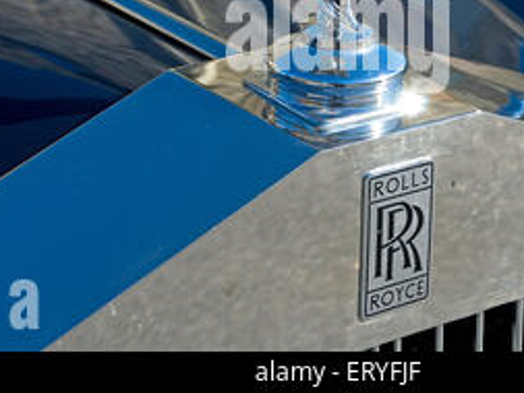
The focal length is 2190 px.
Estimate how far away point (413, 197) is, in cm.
80.5
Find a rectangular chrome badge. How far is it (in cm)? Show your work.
Position in the image: (396, 236)
Opposite edges: (386, 311), (406, 164)
Apparent size = sqrt((406 - 386)**2 + (311 - 164)**2) = 148 px
Actual size ~ 5.5 cm
Depth = focal length * actual size / apparent size = 2190 * 5.5 / 148 = 81.4 cm
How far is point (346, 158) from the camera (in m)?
0.788
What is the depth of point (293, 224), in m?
0.789
